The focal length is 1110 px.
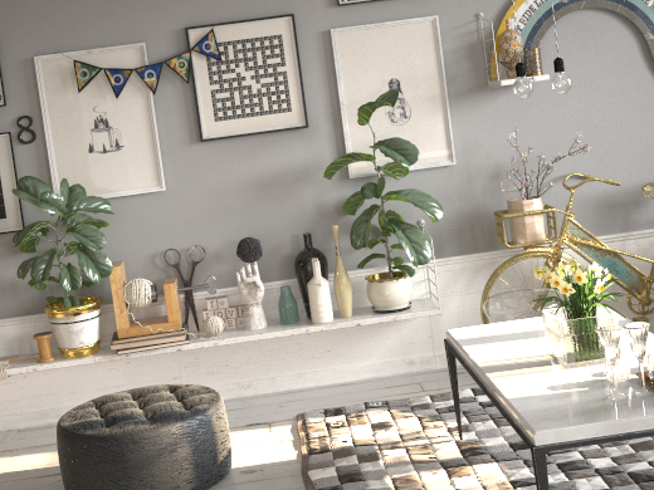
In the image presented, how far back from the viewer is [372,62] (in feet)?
19.3

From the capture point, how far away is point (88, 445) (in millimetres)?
4537

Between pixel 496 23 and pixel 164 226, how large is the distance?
2.08 metres

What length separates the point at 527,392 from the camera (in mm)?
3787

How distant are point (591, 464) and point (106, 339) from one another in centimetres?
272

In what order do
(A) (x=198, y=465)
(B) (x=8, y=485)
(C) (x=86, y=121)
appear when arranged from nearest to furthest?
(A) (x=198, y=465)
(B) (x=8, y=485)
(C) (x=86, y=121)

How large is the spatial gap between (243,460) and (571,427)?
2014mm

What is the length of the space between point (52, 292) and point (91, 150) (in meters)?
0.79

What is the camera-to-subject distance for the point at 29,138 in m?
5.80

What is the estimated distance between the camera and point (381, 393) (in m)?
5.78

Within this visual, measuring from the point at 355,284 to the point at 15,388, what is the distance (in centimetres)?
190

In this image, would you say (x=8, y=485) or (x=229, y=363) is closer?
(x=8, y=485)

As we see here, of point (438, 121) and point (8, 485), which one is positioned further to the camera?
point (438, 121)

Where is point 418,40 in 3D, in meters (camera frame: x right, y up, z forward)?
(0.49, 1.09, 5.87)

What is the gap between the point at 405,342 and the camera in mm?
6111

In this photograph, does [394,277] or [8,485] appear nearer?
[8,485]

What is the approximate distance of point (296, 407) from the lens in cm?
574

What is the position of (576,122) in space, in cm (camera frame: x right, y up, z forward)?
(135, 67, 602)

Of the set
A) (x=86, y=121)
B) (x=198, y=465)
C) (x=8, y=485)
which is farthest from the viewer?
(x=86, y=121)

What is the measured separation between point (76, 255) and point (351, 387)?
5.32 feet

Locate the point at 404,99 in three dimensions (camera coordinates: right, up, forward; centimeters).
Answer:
(41, 78, 591)

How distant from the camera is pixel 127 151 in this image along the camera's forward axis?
5834 millimetres

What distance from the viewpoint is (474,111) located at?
5.97 meters
